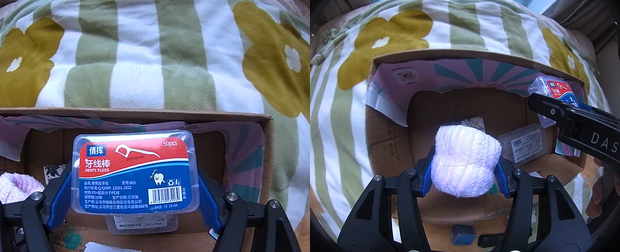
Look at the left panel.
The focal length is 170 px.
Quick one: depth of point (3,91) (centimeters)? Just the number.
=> 21.1
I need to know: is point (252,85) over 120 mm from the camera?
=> Yes.
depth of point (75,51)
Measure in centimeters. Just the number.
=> 22.9
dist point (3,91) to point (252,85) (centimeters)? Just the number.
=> 43.2
